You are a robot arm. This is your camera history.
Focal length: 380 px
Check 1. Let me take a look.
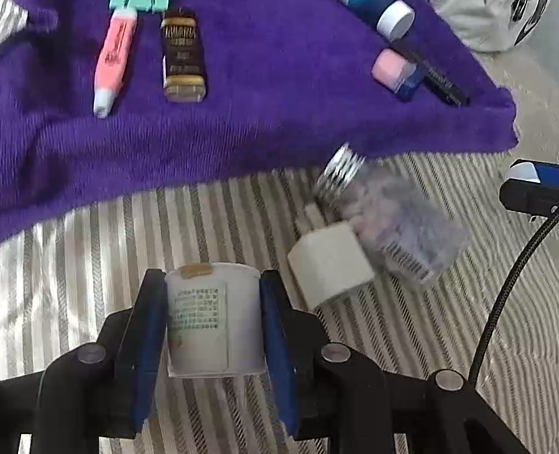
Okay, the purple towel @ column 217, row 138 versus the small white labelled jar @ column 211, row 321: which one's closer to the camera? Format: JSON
{"answer": "small white labelled jar"}

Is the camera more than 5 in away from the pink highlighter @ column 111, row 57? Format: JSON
{"answer": true}

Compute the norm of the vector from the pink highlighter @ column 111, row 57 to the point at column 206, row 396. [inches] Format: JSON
{"answer_in": 6.9}

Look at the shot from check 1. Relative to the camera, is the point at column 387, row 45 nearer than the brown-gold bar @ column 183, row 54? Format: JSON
{"answer": false}

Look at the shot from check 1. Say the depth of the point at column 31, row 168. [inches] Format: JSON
{"answer_in": 4.8}

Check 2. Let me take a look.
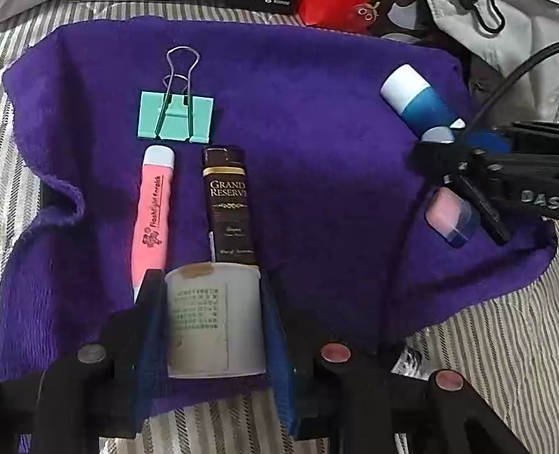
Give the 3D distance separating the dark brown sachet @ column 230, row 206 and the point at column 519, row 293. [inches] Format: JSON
{"answer_in": 9.4}

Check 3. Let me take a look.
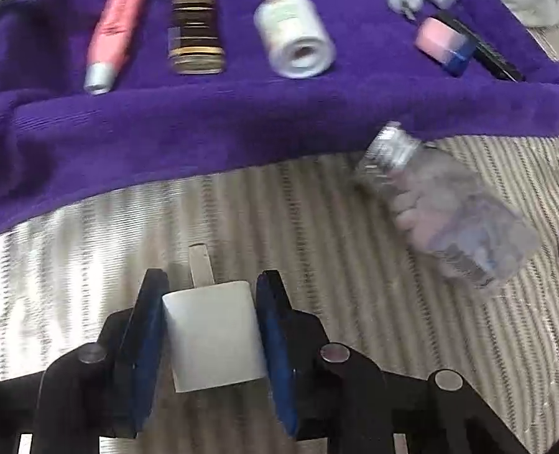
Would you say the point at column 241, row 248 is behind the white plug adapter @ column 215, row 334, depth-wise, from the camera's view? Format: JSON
{"answer": true}

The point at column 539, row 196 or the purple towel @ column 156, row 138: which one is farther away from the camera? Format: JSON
{"answer": "point at column 539, row 196"}

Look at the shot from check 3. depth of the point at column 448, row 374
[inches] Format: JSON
{"answer_in": 3.0}

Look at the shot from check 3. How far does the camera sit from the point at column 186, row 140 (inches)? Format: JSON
{"answer_in": 5.0}

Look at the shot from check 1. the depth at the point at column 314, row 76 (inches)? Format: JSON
{"answer_in": 9.3}

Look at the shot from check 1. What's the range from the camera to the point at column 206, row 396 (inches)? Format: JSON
{"answer_in": 5.5}

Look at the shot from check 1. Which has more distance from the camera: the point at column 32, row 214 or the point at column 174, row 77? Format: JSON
{"answer": "point at column 174, row 77"}

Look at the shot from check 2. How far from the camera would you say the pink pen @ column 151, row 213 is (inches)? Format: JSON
{"answer_in": 6.8}

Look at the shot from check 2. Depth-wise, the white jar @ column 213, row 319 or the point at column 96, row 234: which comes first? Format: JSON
{"answer": "white jar @ column 213, row 319"}

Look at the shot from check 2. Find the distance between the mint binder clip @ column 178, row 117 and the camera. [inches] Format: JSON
{"answer_in": 7.9}

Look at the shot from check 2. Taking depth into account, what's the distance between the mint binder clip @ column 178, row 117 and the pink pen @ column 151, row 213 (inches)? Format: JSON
{"answer_in": 2.5}

